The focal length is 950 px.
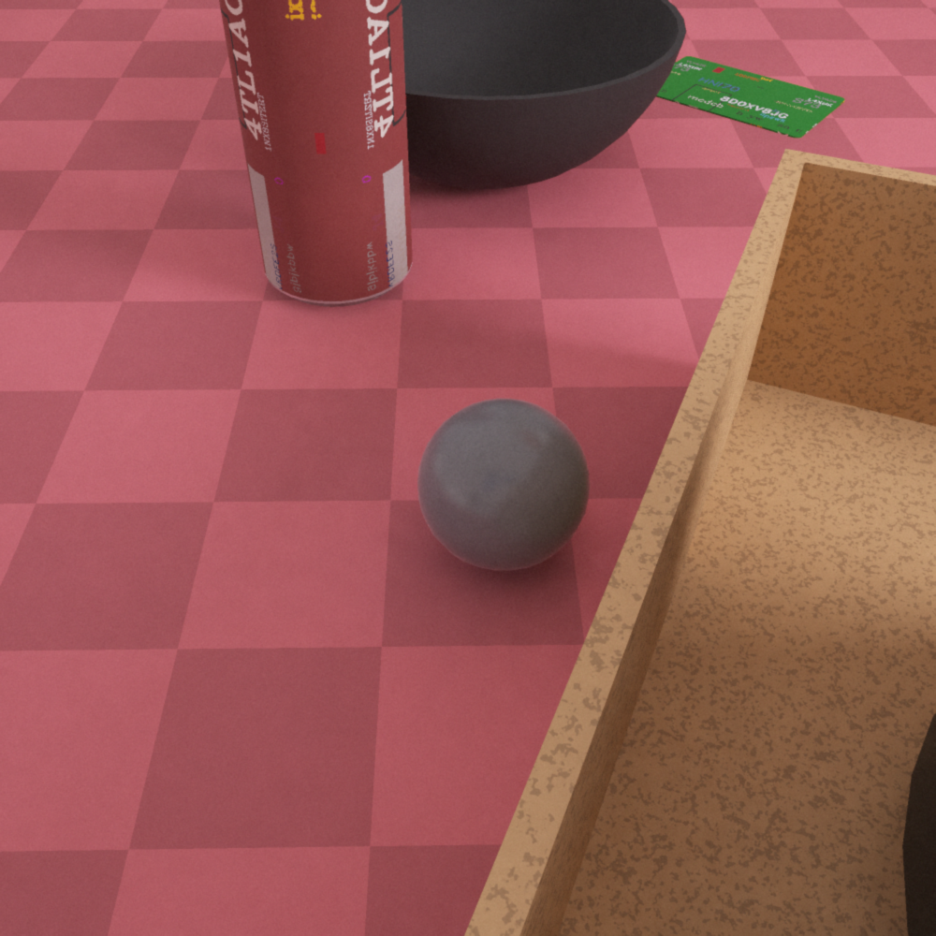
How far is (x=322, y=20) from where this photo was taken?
0.260 metres

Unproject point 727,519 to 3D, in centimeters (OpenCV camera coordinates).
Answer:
(6.9, 1.4, 25.4)

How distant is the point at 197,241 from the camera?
0.360 m

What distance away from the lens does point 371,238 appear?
311 millimetres

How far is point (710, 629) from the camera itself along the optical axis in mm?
228

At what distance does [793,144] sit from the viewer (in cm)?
42.1

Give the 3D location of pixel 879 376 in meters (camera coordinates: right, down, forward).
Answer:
(0.120, -0.027, 0.278)

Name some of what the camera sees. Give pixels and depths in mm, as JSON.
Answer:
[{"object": "bowl", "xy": [526, 65], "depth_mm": 440}, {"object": "card", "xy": [747, 96], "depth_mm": 455}]

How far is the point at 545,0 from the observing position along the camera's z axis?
0.433 meters

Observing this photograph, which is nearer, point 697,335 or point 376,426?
point 376,426

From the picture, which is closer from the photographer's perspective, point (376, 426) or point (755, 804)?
point (755, 804)

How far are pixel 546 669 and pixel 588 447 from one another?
0.257ft

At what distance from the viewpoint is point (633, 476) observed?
270mm

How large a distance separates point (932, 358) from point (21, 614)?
252 mm

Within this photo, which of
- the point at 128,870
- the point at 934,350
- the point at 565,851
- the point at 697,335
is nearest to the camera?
the point at 565,851

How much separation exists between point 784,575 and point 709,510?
0.027 meters

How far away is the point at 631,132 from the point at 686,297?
0.430ft

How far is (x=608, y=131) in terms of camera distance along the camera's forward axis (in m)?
0.352
